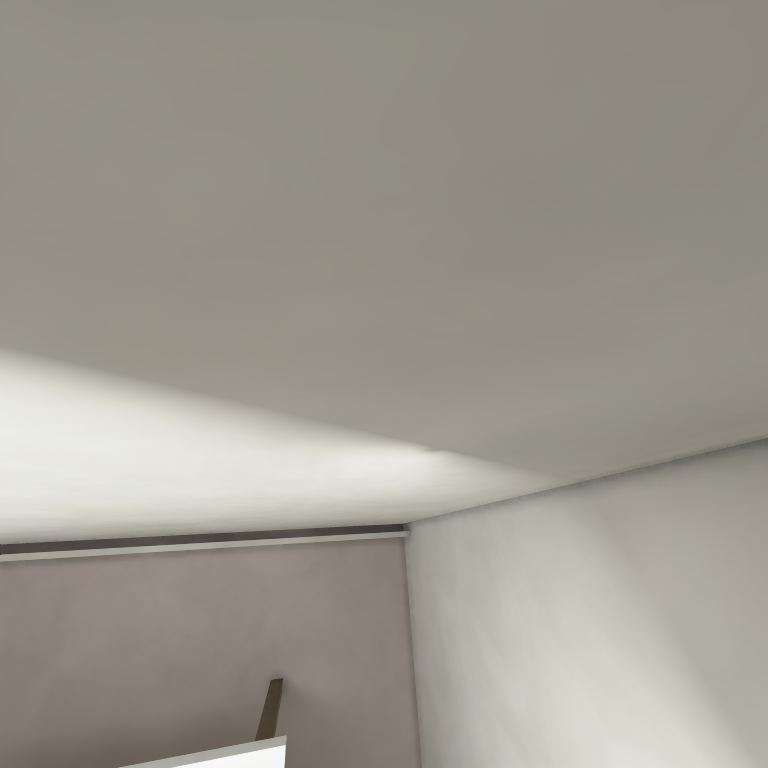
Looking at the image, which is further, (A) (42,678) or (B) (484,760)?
(A) (42,678)

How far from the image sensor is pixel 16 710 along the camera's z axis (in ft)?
4.424

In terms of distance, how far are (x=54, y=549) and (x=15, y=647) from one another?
400mm

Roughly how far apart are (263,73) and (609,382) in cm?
26.7

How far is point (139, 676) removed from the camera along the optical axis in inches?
58.05

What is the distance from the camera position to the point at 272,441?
12.45 inches

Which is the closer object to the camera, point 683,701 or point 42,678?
point 683,701

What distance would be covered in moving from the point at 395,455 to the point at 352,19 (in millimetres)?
374

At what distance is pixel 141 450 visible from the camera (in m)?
0.318

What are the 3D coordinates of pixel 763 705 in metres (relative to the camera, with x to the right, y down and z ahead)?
(0.518, 0.439, 0.421)

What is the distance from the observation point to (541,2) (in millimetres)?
64

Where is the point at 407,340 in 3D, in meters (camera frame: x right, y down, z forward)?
(0.013, -0.024, 0.170)

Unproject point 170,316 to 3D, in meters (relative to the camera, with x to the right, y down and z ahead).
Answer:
(-0.098, -0.031, 0.142)

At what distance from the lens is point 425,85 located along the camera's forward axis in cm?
7.5

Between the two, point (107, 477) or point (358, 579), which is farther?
point (358, 579)

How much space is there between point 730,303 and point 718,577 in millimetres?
573

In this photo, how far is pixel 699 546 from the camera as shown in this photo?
498mm

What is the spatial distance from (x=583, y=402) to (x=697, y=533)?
1.535ft

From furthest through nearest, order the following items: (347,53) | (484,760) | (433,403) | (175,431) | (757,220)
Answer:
(484,760) > (175,431) > (433,403) > (757,220) > (347,53)

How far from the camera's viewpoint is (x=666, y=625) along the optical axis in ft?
1.766

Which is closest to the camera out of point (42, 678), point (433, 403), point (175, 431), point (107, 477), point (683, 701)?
point (433, 403)

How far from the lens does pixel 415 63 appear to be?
71 mm

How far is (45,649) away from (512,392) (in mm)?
2416
